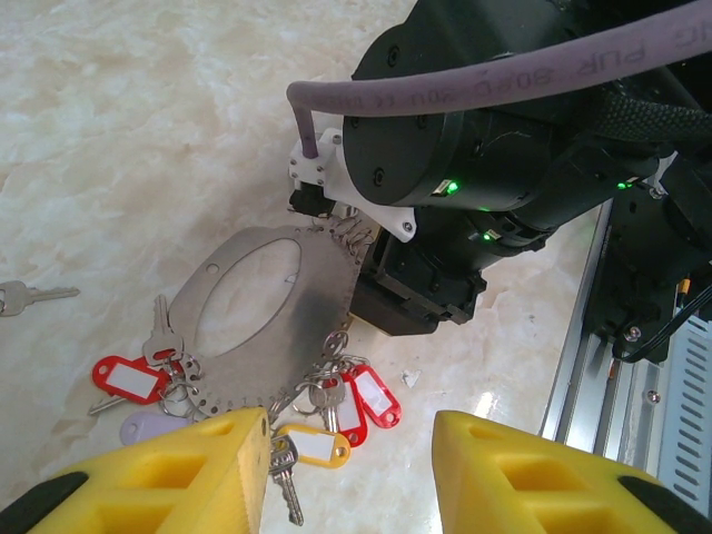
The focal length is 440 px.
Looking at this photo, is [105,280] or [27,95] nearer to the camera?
[105,280]

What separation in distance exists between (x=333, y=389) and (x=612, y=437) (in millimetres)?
214

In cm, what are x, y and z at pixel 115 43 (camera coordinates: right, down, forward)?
(-22.9, -22.2, 42.4)

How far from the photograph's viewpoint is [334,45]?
0.485m

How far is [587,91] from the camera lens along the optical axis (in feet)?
0.425

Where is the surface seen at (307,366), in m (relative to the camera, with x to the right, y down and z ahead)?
(-0.029, 0.068, 0.309)

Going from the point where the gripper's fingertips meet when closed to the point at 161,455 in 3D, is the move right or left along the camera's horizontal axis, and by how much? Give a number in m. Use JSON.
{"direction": "left", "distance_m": 0.032}

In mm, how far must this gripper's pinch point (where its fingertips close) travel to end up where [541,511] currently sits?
43

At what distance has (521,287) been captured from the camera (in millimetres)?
375

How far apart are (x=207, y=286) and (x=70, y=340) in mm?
95

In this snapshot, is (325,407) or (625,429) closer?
(325,407)

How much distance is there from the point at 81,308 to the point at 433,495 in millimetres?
269

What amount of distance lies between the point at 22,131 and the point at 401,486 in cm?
40.4

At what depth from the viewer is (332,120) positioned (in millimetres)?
426

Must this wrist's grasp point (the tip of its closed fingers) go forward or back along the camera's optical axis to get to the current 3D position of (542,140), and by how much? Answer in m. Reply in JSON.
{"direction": "forward", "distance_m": 0.048}

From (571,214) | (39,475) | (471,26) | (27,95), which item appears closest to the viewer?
(471,26)

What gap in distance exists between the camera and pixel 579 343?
35.9 centimetres

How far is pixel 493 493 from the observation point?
0.061 m

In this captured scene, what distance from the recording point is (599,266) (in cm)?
39.7

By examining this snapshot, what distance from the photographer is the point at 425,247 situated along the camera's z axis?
9.33 inches

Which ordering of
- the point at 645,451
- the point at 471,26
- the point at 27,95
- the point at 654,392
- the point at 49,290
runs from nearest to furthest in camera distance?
the point at 471,26
the point at 49,290
the point at 645,451
the point at 654,392
the point at 27,95

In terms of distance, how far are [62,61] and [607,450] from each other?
568 mm

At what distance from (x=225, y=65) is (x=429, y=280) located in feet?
1.109

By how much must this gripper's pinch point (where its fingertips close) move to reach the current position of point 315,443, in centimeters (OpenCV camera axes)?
(-2.2, 7.8, 19.1)

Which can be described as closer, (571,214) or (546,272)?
(571,214)

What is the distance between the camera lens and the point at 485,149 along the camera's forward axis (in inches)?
5.22

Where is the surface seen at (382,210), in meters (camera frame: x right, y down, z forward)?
(0.017, -0.031, 0.224)
